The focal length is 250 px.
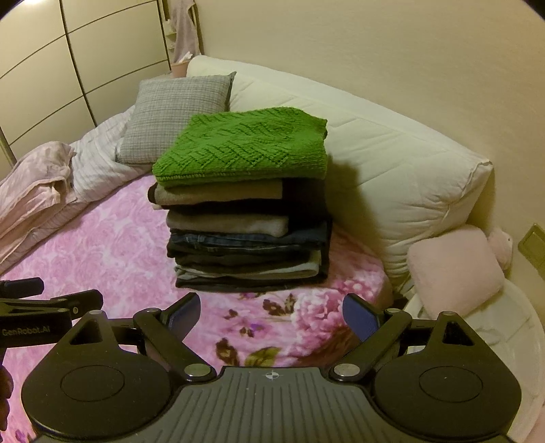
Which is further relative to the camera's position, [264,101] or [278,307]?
[264,101]

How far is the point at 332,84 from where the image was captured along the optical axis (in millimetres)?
714

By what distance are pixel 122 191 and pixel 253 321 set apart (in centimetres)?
73.9

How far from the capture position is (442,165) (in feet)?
1.36

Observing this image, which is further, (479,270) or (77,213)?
(77,213)

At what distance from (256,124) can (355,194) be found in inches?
10.81

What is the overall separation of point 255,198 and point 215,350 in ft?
1.06

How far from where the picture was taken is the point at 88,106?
1.54 m

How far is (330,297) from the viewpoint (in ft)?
1.73

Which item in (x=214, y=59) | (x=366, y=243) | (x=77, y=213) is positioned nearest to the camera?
(x=366, y=243)

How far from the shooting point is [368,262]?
573 mm

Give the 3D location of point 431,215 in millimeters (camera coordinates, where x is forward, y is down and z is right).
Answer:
(464, -42, 327)

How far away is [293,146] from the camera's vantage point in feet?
1.22

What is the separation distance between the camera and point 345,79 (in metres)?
0.66

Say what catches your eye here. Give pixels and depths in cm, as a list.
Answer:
- bed [102,252]: 69.7 cm

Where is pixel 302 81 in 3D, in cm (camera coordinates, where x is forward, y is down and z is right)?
(68.9, -48.1, 8.5)

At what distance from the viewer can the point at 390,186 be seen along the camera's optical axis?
0.49m

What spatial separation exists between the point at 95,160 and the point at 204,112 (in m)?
0.51
